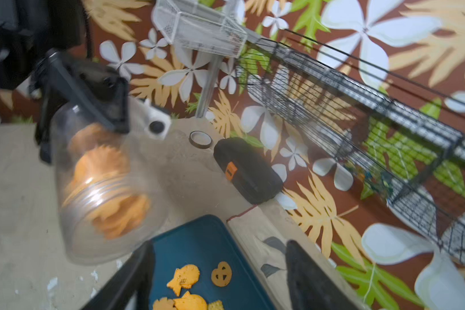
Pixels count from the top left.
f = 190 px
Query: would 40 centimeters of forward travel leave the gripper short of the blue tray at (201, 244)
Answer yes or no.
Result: no
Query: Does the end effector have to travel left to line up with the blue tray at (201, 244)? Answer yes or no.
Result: yes
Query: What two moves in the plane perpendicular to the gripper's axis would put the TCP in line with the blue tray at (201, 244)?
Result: left: 4.6 centimeters, down: 31.0 centimeters
